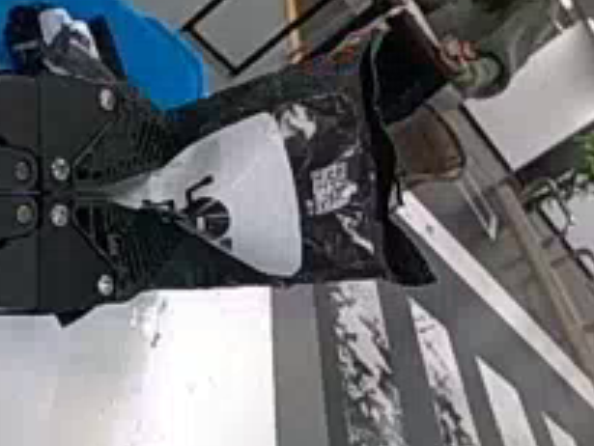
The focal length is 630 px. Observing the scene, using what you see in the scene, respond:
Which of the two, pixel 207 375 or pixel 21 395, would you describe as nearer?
pixel 21 395

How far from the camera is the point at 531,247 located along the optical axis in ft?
21.903

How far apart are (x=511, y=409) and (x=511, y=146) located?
3.580 m

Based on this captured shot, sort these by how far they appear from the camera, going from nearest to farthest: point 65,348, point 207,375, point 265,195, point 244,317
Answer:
point 265,195
point 65,348
point 207,375
point 244,317

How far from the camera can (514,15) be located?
2.011 metres

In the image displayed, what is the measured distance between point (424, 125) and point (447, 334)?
152.0 centimetres

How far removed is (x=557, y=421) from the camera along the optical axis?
457.2 cm

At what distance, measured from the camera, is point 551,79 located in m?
6.413

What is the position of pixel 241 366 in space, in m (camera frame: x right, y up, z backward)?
(-0.048, -0.132, -0.599)

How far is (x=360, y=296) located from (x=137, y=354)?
2.523m

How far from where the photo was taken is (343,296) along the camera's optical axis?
111.15 inches

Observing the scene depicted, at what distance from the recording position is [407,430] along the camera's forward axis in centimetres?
259.9

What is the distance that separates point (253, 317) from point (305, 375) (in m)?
1.649

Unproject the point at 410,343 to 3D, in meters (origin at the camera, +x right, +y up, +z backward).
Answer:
(0.571, -0.601, -3.139)

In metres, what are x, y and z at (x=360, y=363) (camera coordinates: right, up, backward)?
(0.268, -0.575, -2.602)

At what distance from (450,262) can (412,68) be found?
106.43 inches

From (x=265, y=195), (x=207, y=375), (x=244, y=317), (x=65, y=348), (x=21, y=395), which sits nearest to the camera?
(x=265, y=195)

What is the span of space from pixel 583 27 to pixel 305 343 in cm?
554.8

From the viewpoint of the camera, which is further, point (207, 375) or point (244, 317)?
point (244, 317)

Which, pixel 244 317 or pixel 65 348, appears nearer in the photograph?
pixel 65 348

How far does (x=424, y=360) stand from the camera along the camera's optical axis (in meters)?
3.173

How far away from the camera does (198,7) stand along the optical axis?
3422 millimetres

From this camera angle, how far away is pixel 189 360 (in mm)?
546
